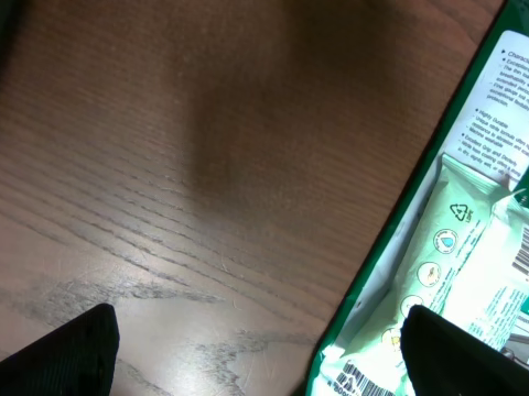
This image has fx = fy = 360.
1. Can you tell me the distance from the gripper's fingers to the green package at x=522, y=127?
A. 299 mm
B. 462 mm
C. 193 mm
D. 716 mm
C
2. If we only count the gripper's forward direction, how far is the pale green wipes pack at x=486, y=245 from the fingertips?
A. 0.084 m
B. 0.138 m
A
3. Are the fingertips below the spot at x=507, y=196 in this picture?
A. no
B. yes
B
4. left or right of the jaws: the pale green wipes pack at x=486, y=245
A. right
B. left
A
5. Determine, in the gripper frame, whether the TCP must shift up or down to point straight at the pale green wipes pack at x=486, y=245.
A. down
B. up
A
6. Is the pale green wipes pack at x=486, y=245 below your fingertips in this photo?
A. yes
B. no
B
